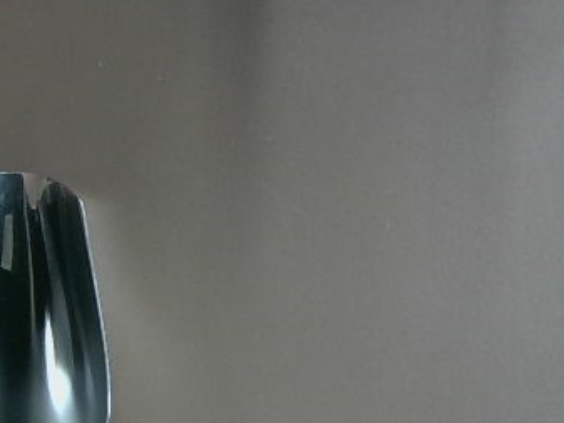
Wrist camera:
Q: Judge whether the point at <526, 407> lies more than 8 in away from the camera. Write 1 for yes and 0 for no.
A: 1
Q: Compute the depth of the point at <102, 361> in camera coordinates. Use inches.
A: 12.2 in.
Q: Based on this photo, what's the distance between the point at <102, 361> and the point at <25, 152> (inches)?
A: 4.0 in.
Q: how far is the point at <526, 136> from the point at <76, 280> in real life
Use inches.
A: 8.4 in.
Q: If I'm looking through this camera, how far away is the point at <104, 2> (inches)?
A: 13.8 in.
